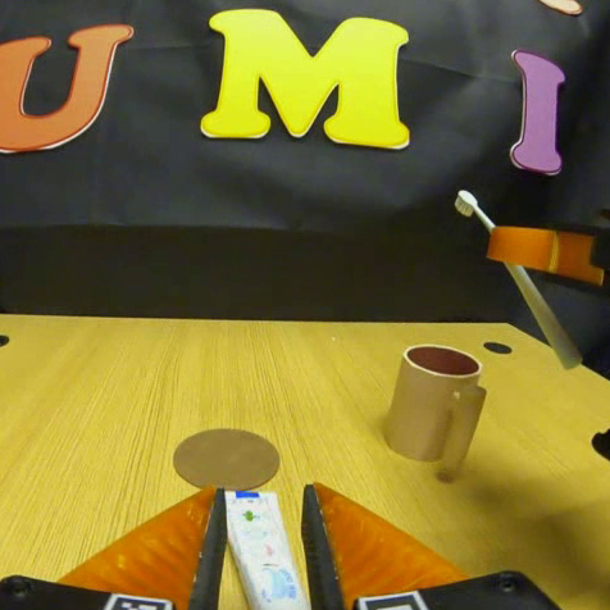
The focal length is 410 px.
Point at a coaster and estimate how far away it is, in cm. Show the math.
Position in the image: (223, 459)
Endpoints: (173, 458), (278, 458)
Size in the image = 278 - 173 = 105 px
True size ≈ 8.8 cm
Distance from the camera = focal length * true size / size in the image = 410 * 8.8 / 105 = 34.4 cm
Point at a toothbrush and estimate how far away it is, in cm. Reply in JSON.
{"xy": [564, 353], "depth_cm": 18.4}
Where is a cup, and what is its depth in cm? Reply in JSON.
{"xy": [440, 395], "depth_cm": 29.9}
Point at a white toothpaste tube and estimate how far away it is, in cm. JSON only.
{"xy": [286, 600], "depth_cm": 17.1}
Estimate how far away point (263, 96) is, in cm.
54.9
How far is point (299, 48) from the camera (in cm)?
52.2
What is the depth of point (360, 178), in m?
0.606
